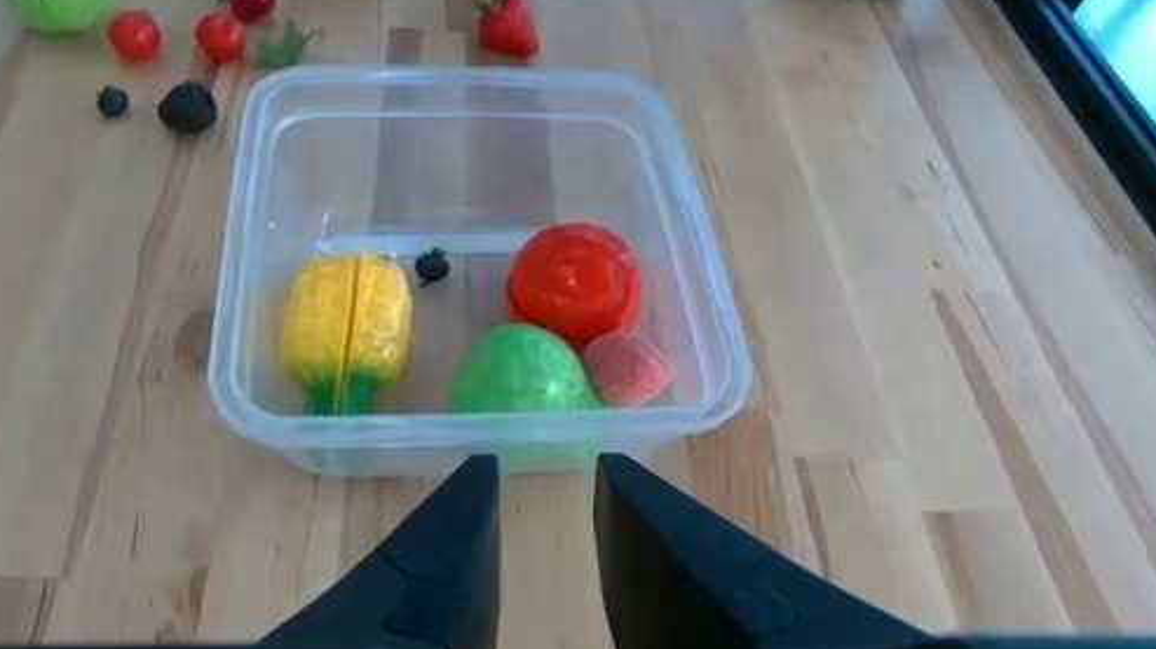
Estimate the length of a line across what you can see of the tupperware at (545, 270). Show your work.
True span ≈ 16.6 cm
Opposite edges: (221, 270), (723, 270)
Span in the image = 723 - 221 = 502 px
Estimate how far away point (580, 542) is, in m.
0.27
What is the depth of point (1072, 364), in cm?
33.9
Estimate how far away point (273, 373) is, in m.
0.29
